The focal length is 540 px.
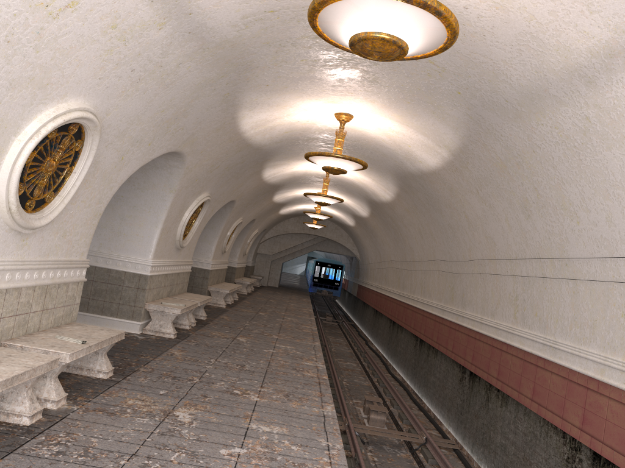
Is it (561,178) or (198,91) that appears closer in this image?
(561,178)

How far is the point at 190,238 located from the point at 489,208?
19.6 feet

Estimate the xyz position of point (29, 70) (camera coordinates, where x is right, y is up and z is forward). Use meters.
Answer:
(-1.95, 1.13, 3.74)

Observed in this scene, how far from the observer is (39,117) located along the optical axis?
4189 mm

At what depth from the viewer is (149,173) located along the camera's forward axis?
8.50 meters

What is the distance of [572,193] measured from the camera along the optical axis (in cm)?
557

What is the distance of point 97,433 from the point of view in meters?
4.32

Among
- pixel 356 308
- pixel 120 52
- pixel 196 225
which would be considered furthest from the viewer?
pixel 356 308

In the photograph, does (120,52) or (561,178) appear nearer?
(120,52)

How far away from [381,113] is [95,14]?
4864 millimetres

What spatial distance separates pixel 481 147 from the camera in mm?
6888

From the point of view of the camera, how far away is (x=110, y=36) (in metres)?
4.15

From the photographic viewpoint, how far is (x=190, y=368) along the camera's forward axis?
279 inches

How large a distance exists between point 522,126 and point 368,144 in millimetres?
4491

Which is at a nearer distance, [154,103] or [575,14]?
[575,14]

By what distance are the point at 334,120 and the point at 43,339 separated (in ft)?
18.4

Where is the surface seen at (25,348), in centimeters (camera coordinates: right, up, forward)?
(-248, -99, 469)

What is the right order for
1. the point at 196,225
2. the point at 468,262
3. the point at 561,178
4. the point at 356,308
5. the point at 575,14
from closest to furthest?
1. the point at 575,14
2. the point at 561,178
3. the point at 468,262
4. the point at 196,225
5. the point at 356,308

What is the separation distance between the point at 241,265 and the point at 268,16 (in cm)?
1796

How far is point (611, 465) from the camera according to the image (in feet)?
16.9

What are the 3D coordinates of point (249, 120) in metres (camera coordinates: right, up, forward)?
(-0.94, 1.72, 8.16)

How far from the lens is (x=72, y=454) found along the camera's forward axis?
12.6ft

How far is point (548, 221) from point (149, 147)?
4.81 metres
